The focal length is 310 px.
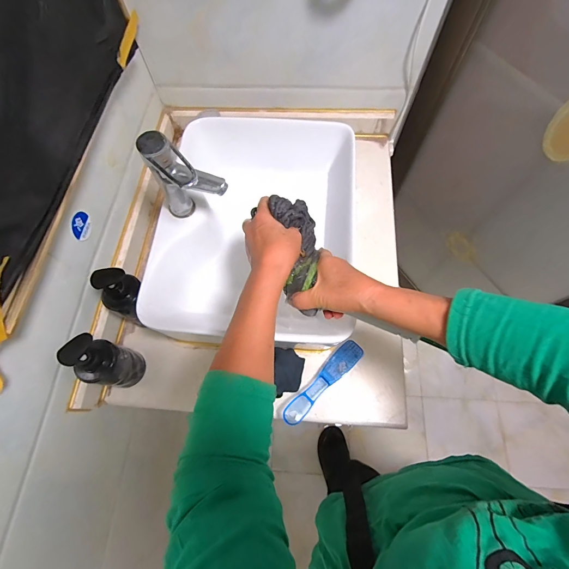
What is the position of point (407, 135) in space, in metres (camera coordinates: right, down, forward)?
(0.371, -0.448, 0.950)

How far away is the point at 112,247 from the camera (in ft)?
2.04

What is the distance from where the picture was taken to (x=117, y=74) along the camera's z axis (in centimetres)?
53.8

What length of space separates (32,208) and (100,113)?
0.675ft

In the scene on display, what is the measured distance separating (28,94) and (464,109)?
2.840 ft

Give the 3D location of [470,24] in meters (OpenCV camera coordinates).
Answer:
(0.382, -0.536, 0.648)

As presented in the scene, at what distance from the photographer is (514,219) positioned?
0.81 m

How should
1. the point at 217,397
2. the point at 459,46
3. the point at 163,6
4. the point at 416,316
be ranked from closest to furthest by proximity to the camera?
1. the point at 217,397
2. the point at 416,316
3. the point at 163,6
4. the point at 459,46

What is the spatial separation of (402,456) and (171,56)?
1414 mm

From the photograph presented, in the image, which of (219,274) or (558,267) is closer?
(219,274)

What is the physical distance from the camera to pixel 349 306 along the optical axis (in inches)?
14.84

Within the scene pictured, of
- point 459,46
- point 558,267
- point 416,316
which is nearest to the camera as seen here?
point 416,316

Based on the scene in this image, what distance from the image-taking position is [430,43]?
63.1 centimetres

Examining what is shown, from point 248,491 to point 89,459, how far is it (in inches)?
20.37

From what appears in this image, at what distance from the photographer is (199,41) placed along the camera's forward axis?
65.2 cm

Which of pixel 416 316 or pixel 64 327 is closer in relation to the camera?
pixel 416 316

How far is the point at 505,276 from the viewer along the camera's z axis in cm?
91.7

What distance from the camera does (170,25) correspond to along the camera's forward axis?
62.9 centimetres

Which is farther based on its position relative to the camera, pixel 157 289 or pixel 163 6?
pixel 163 6

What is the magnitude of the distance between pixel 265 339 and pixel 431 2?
66.4 centimetres

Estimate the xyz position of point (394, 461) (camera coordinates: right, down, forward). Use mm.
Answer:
(410, 661, 1176)

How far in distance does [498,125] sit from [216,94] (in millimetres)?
652

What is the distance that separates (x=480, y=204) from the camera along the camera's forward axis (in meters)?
0.87
